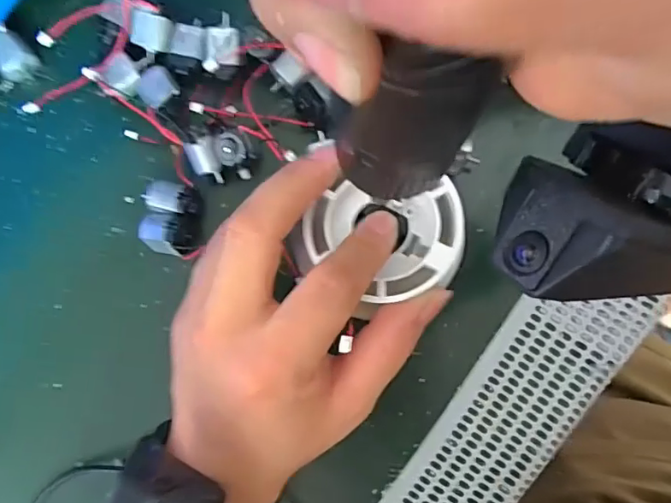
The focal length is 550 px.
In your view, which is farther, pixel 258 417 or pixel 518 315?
pixel 518 315

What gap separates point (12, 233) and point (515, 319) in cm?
26.7

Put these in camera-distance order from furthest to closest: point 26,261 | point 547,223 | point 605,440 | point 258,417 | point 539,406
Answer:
point 605,440, point 26,261, point 539,406, point 258,417, point 547,223

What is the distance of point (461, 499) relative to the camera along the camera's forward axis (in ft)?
0.865

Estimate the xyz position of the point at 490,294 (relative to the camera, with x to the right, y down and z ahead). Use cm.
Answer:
(7.3, 2.1, 27.2)

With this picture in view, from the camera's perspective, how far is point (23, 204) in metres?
0.285

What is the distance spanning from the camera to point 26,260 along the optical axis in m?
0.298

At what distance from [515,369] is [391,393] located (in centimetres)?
6.0

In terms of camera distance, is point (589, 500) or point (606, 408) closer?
point (589, 500)

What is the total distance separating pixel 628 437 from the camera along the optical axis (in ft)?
1.108

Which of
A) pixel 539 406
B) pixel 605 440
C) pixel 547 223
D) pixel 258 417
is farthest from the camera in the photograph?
pixel 605 440

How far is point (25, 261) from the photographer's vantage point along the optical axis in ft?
0.979

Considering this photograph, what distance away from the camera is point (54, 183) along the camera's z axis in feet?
0.936

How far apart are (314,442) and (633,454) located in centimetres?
23.3

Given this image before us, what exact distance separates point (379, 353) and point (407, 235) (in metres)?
0.044

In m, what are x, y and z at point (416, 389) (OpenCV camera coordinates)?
(0.039, 0.068, 0.270)

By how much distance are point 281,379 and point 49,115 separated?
0.688 feet

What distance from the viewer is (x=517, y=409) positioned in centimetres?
26.7

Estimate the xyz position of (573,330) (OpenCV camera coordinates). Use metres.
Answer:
(0.111, 0.038, 0.269)

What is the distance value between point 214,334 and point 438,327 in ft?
0.427

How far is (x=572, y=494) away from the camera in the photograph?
0.304 metres

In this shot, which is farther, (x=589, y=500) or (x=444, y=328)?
(x=589, y=500)

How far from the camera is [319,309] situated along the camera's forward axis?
168mm
